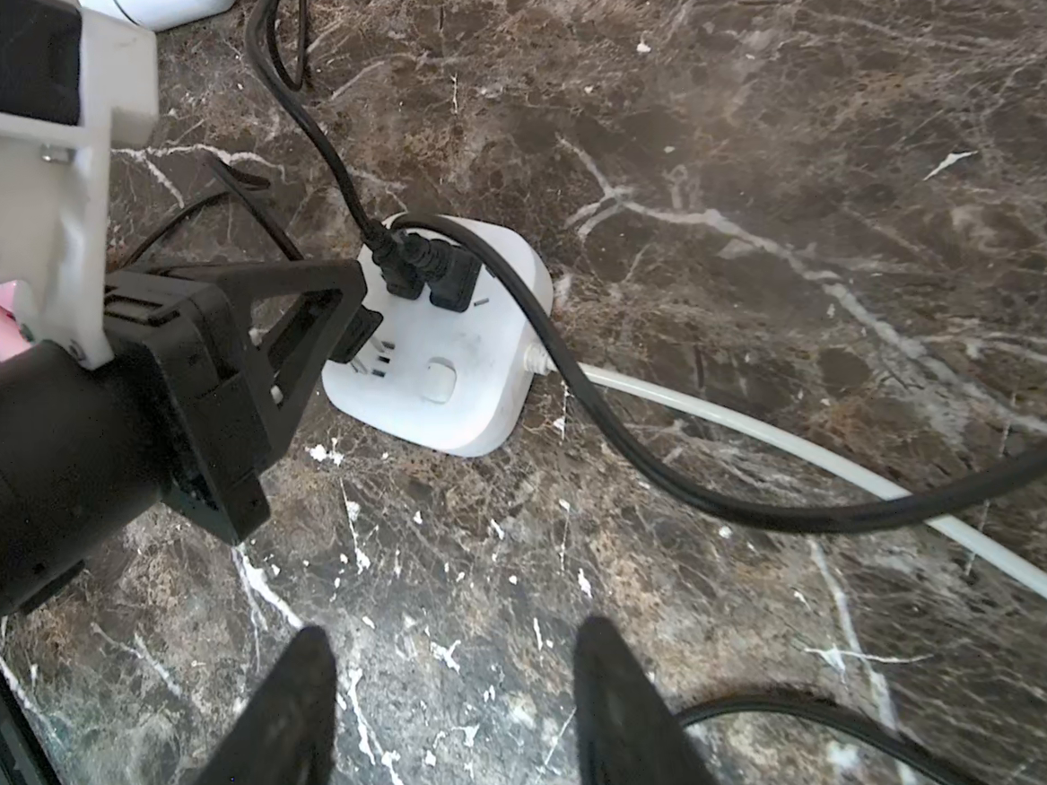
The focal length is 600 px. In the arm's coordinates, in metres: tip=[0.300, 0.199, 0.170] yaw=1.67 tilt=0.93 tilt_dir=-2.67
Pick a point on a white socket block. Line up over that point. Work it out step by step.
White socket block: pixel (438, 381)
Spot straight below the gripper: (634, 611)
Error right in the picture ≈ -0.068 m
Error up in the picture ≈ 0.083 m
Picture right, in the arm's axes = (cos(yaw), sin(yaw)) = (cos(1.67), sin(1.67)) = (-0.099, 0.995)
Picture up, in the arm's axes = (-sin(yaw), cos(yaw)) = (-0.995, -0.099)
Move = error right * picture right + error up * picture up = -0.068 * (-0.099, 0.995) + 0.083 * (-0.995, -0.099) = (-0.076, -0.076) m
New position = tip + move = (0.300, 0.199) + (-0.076, -0.076) = (0.224, 0.123) m
Length of the move = sqrt((-0.076)^2 + (-0.076)^2) = 0.107 m
Lined up already (within 0.02 m)? 0.107 >= 0.02, so no
